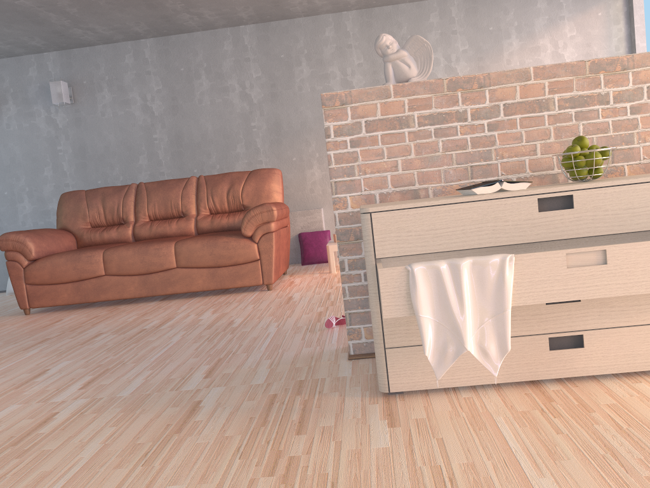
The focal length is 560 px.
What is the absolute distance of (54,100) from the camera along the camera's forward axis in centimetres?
577

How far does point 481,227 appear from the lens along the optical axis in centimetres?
173

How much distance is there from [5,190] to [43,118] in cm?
89

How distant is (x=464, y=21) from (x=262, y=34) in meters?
2.04

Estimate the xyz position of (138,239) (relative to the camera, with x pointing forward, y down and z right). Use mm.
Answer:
(4856, -36, -1613)

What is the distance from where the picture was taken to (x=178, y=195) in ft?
16.1

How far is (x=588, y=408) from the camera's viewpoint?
5.12 ft

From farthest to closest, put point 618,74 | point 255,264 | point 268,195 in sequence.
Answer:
point 268,195
point 255,264
point 618,74

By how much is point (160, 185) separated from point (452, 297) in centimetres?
397

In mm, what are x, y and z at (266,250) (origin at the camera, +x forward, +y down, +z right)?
(4180, 49, -436)

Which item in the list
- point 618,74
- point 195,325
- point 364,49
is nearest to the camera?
point 618,74

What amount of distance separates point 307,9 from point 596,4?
2.83m

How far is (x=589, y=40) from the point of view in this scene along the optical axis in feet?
18.2

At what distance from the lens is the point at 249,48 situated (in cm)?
577

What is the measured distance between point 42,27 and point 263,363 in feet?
14.5

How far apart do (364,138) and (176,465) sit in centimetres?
132

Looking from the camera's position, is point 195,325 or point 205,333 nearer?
point 205,333

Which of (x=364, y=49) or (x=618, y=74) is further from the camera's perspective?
(x=364, y=49)

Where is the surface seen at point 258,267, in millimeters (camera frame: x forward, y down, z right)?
(4197, 177, -499)

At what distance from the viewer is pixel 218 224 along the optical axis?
4.77 meters

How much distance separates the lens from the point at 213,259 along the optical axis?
4.19 meters

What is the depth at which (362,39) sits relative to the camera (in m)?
5.68

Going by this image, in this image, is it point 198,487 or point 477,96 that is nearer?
point 198,487
